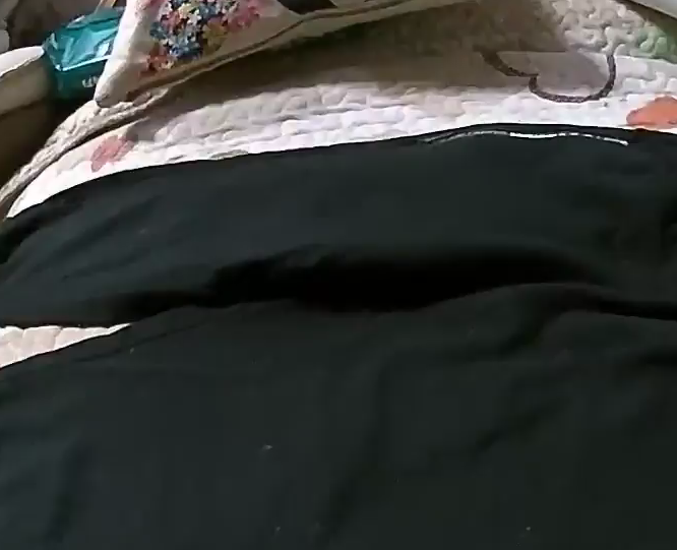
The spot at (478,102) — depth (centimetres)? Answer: approx. 48.1 cm
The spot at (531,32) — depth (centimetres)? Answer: approx. 55.5 cm
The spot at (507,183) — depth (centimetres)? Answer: approx. 34.0 cm
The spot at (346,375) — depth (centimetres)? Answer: approx. 25.0 cm
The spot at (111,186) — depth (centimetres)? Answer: approx. 43.2 cm
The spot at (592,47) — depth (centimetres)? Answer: approx. 55.7 cm
